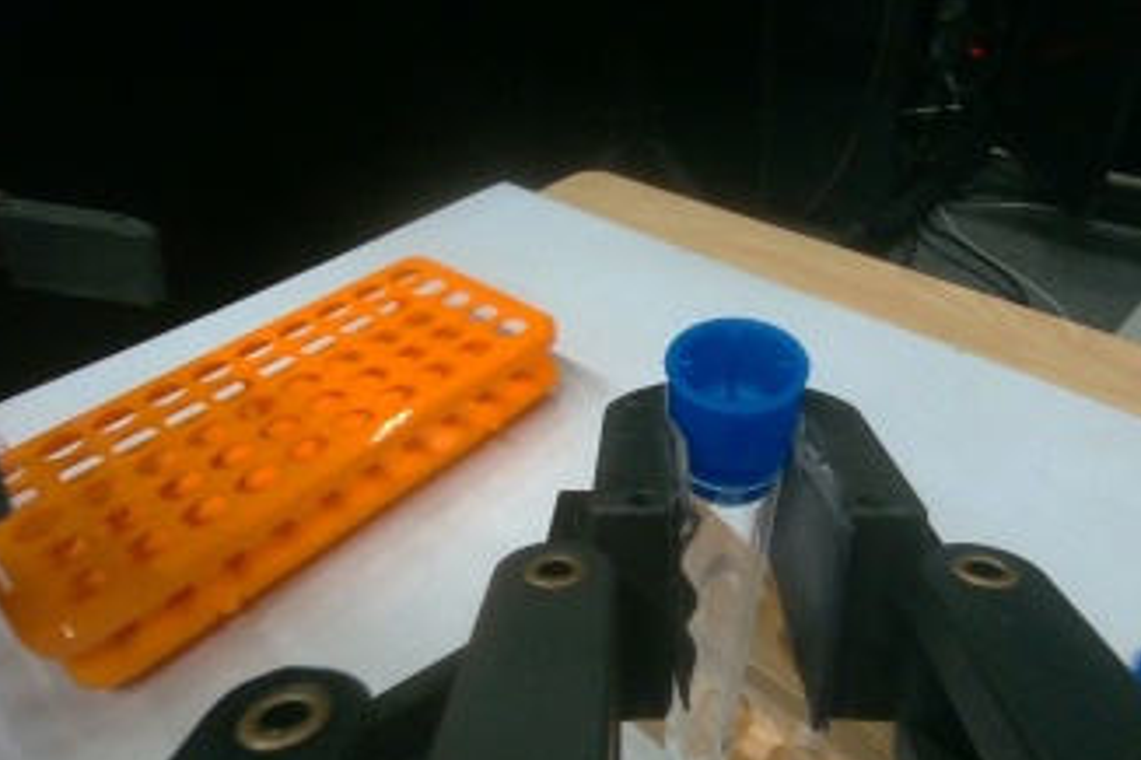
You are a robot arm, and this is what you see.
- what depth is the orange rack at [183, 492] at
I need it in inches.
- 12.2in
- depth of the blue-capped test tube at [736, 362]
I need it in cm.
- 8.1cm
